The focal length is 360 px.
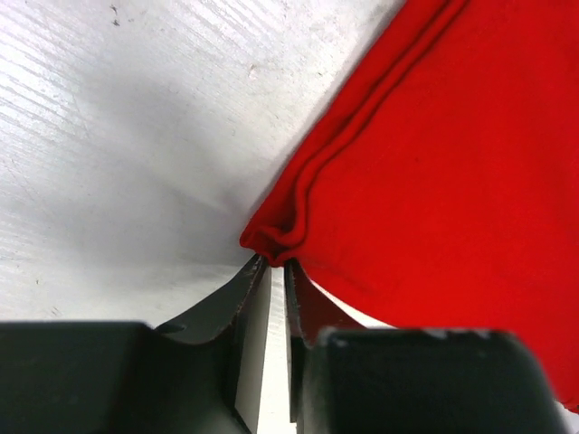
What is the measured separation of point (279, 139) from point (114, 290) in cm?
8.4

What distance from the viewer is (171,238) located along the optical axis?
0.13 metres

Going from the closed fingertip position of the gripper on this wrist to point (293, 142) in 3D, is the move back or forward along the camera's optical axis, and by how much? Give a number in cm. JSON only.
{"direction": "back", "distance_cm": 2.4}

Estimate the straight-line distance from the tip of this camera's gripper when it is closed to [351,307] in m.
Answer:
0.06

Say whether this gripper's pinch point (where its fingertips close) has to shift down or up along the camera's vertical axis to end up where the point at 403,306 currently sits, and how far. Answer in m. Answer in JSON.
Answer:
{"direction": "down", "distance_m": 0.030}

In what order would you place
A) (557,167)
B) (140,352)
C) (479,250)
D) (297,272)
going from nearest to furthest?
(140,352), (297,272), (557,167), (479,250)

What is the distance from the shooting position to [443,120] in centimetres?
13.9

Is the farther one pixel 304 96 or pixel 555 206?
pixel 555 206

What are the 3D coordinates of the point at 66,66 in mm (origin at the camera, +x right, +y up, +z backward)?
(-57, 40, -91)

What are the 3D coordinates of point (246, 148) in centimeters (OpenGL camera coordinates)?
(-1.4, 2.5, -12.1)

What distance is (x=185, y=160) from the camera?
0.12m

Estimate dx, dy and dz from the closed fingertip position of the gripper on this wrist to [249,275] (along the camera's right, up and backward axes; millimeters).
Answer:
(-7, 0, 36)

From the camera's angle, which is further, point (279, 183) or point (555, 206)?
point (555, 206)

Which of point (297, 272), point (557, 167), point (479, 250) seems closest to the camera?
point (297, 272)

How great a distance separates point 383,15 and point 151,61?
0.07 meters

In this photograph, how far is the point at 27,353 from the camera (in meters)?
0.03

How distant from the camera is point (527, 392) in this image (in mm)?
30

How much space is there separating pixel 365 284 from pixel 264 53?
11.7 centimetres

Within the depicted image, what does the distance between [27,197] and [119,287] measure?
4.5cm

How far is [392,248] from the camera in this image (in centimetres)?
17.0

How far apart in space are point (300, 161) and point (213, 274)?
58 millimetres

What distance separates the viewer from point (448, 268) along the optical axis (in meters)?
0.19

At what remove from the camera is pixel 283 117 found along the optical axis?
0.12 m

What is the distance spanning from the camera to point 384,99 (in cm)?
12.5

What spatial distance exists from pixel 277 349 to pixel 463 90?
150mm

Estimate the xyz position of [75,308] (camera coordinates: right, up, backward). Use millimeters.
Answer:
(-80, -33, -132)

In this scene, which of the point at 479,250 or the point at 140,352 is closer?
the point at 140,352
